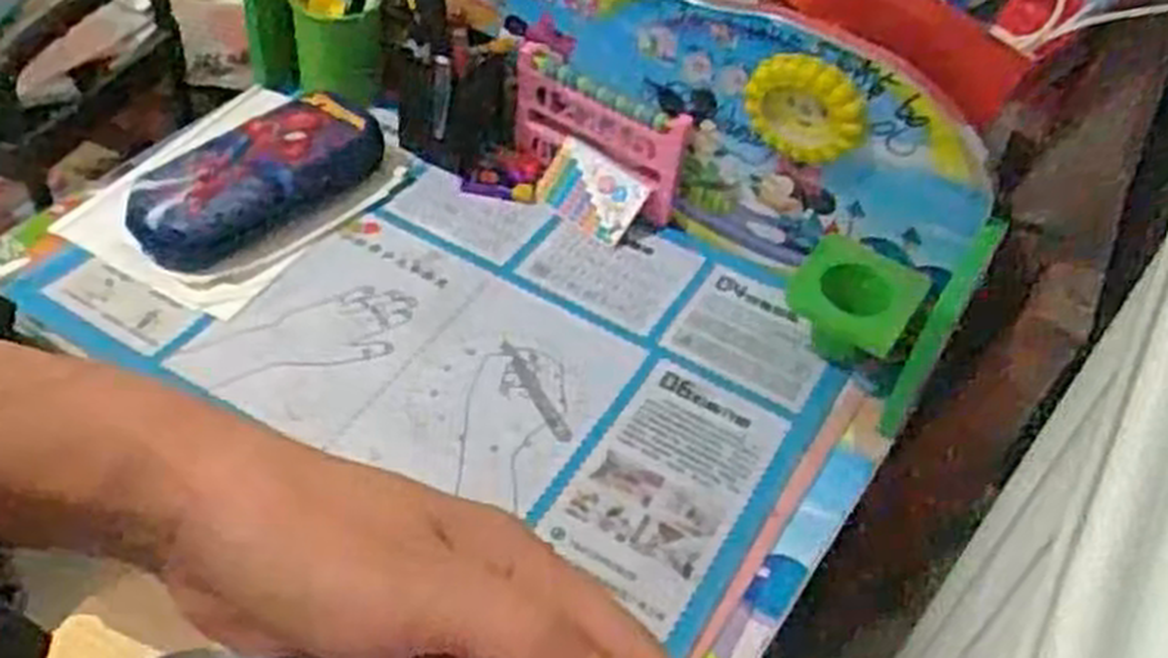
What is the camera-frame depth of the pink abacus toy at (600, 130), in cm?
95.8
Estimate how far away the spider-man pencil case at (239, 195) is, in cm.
92.1
